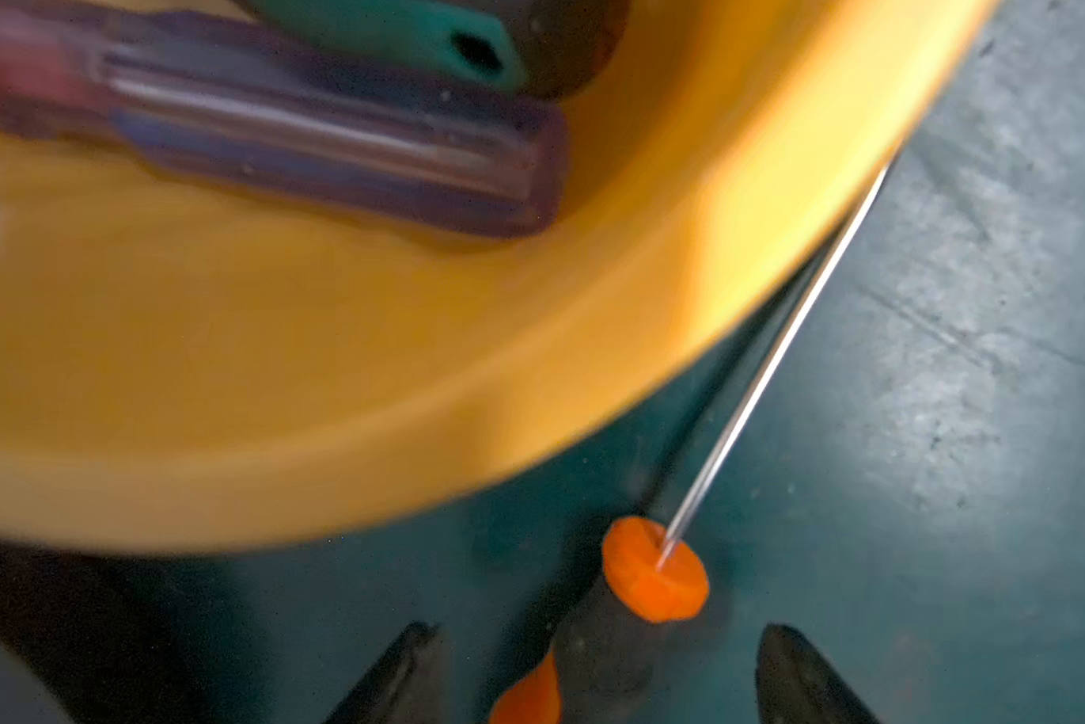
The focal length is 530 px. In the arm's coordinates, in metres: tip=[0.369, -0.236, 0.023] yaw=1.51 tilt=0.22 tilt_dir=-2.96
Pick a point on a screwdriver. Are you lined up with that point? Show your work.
Screwdriver: pixel (593, 674)
Spot straight below the gripper: (609, 657)
Gap right in the picture ≈ -0.002 m
Gap up in the picture ≈ 0.002 m
Picture right, in the arm's axes = (cos(yaw), sin(yaw)) = (cos(1.51), sin(1.51)) = (0.061, 0.998)
Picture up, in the arm's axes = (-sin(yaw), cos(yaw)) = (-0.998, 0.061)
Move = gap right × picture right + gap up × picture up = -0.002 × (0.061, 0.998) + 0.002 × (-0.998, 0.061) = (-0.002, -0.002) m
New position = tip + move = (0.369, -0.236) + (-0.002, -0.002) = (0.367, -0.238) m
Distance to move = √((-0.002)² + (-0.002)²) = 0.003 m
Lined up (within 0.02 m)? 0.003 < 0.02, so yes
